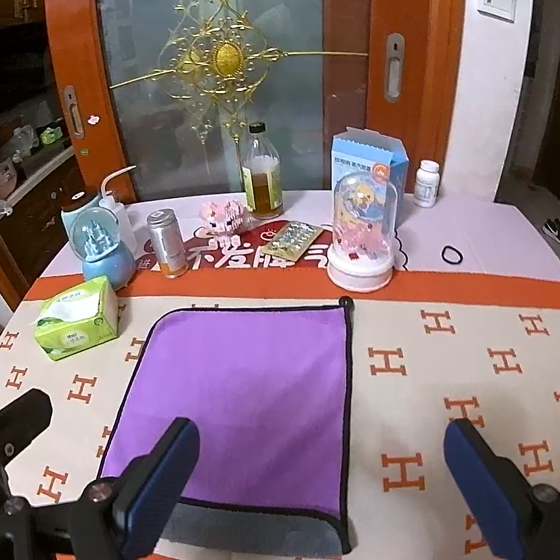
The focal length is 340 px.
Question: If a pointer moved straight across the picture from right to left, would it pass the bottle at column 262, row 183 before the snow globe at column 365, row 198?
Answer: no

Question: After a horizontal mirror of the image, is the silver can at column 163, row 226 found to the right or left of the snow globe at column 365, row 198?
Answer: right

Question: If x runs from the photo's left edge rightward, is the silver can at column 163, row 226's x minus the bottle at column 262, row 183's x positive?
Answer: no

